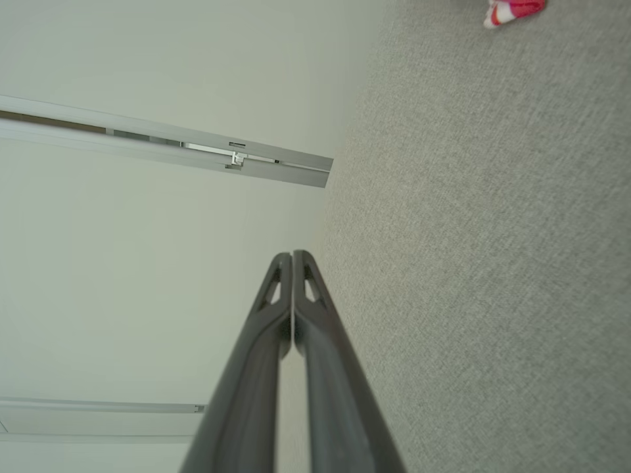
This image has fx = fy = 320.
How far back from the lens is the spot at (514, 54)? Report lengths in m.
Depth: 0.17 metres.

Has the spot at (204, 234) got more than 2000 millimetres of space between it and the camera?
No

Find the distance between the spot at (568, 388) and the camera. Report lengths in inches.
Approximately 5 inches.

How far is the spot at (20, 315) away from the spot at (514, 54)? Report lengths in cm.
About 118 centimetres, straight-line.

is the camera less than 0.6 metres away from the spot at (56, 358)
No

